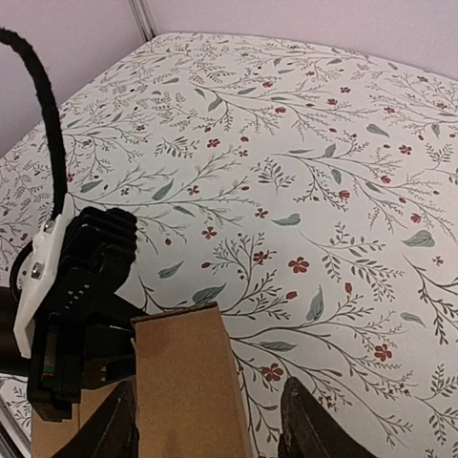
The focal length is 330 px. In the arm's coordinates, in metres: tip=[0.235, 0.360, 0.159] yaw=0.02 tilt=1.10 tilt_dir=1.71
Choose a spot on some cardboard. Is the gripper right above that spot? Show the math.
Cardboard: at (190, 410)
Where the gripper would land: (233, 408)
Error right in the image ≈ -0.021 m
Error up in the image ≈ 0.000 m
Image right, in the arm's axes = (cos(yaw), sin(yaw)) = (cos(0.02), sin(0.02)) = (1.000, 0.020)
Image up, in the arm's axes = (-sin(yaw), cos(yaw)) = (-0.020, 1.000)
Move = error right · image right + error up · image up = -0.021 · (1.000, 0.020) + 0.000 · (-0.020, 1.000) = (-0.021, 0.000) m
Goal = tip + move = (0.235, 0.360) + (-0.021, 0.000) = (0.214, 0.360) m
Length of the move = √((-0.021)² + 0.000²) = 0.021 m
Lined up (within 0.02 m)? 0.021 ≥ 0.02, so no
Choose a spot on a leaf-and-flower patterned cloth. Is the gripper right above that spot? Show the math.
Leaf-and-flower patterned cloth: at (313, 188)
Where the gripper would land: (233, 408)
Error right in the image ≈ 0.080 m
Error up in the image ≈ 0.211 m
Image right, in the arm's axes = (cos(yaw), sin(yaw)) = (cos(0.02), sin(0.02)) = (1.000, 0.020)
Image up, in the arm's axes = (-sin(yaw), cos(yaw)) = (-0.020, 1.000)
Move = error right · image right + error up · image up = 0.080 · (1.000, 0.020) + 0.211 · (-0.020, 1.000) = (0.076, 0.213) m
Goal = tip + move = (0.235, 0.360) + (0.076, 0.213) = (0.311, 0.573) m
Length of the move = √(0.076² + 0.213²) = 0.226 m
Lined up (within 0.02 m)? 0.226 ≥ 0.02, so no
